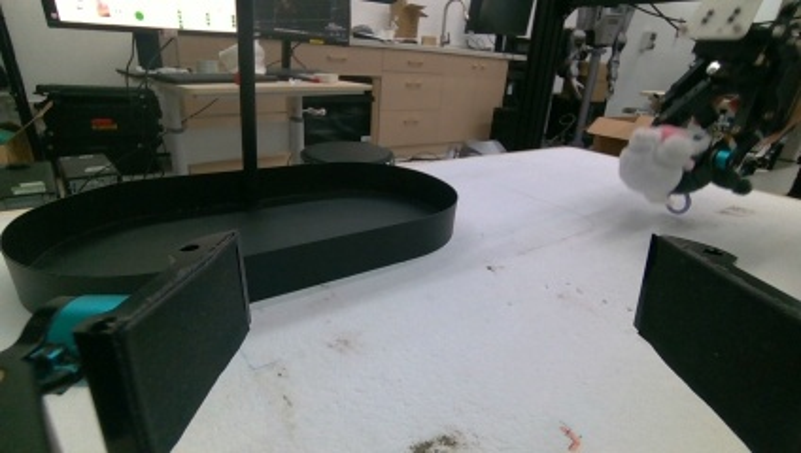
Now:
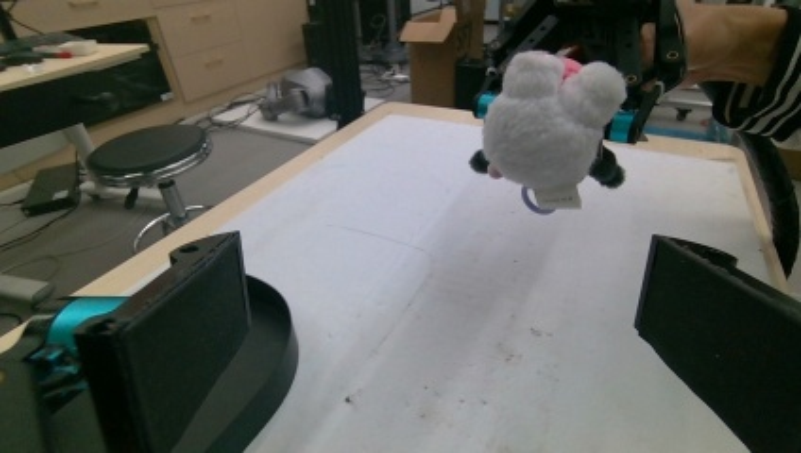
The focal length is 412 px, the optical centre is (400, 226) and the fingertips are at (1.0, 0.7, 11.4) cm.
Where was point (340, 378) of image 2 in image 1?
[486, 256]
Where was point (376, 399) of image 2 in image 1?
[517, 275]
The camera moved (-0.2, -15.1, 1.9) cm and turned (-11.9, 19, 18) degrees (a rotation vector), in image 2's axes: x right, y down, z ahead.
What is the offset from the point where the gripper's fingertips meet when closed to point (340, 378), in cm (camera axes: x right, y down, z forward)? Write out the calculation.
Match in image 1: (486, 256)
Lens distortion: small
Without the rotation = (486, 256) rotated by (11.9, -19, -18) degrees = (341, 164)
Shift in y = 164 - 378 = -214 px
Pixels from centre = 164 - 226 = -62 px
Depth = (focal length · move down - pixels from centre · move ahead) / shift = (412 · (-15.1) - (-62) · 1.9) / (-214) = (-6221.2 - (-117.8)) / (-214) = -6103.4 / (-214) = 28.5 cm
Right of the camera = (x - centre x) · depth / focal length = (340 - 400) · 28.5 / 412 = -4.2 cm
Down from the camera = (y - centre y) · depth / focal length = (378 - 226) · 28.5 / 412 = 10.5 cm
Offset = (right, down, depth) - fingertips = (-4.2, 10.5, 28.5) - (1.0, 0.7, 11.4) = (-5.2, 9.8, 17.1) cm
Between the fingers? no
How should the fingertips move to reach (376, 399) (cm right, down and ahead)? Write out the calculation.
Match in image 1: (517, 275)
Lens distortion: small
Without the rotation = (517, 275) rotated by (11.9, -19, -18) degrees = (375, 173)
Shift in y = 173 - 399 = -226 px
Pixels from centre = 173 - 226 = -53 px
Depth = (focal length · move down - pixels from centre · move ahead) / shift = (412 · (-15.1) - (-53) · 1.9) / (-226) = (-6221.2 - (-100.7)) / (-226) = -6120.5 / (-226) = 27.1 cm
Right of the camera = (x - centre x) · depth / focal length = (376 - 400) · 27.1 / 412 = -1.6 cm
Down from the camera = (y - centre y) · depth / focal length = (399 - 226) · 27.1 / 412 = 11.4 cm
Offset = (right, down, depth) - fingertips = (-1.6, 11.4, 27.1) - (1.0, 0.7, 11.4) = (-2.6, 10.7, 15.7) cm
Between the fingers? no
